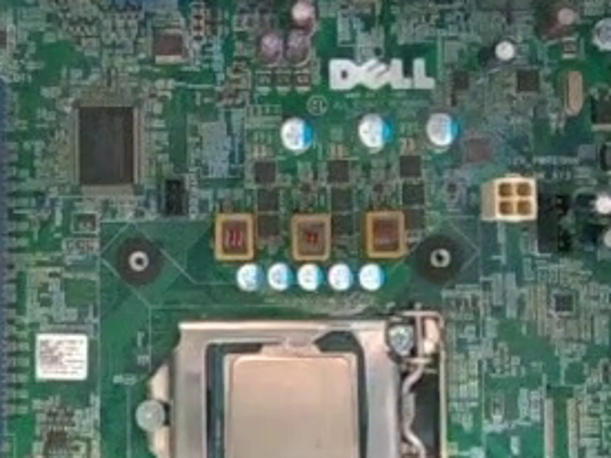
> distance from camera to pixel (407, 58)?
Approximately 22.6 centimetres
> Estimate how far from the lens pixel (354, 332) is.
Approximately 21.9 centimetres
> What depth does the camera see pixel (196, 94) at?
Approximately 22.2 centimetres
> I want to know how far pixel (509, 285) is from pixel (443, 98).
Approximately 5.0 centimetres
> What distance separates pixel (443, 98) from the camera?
Approximately 22.7 centimetres
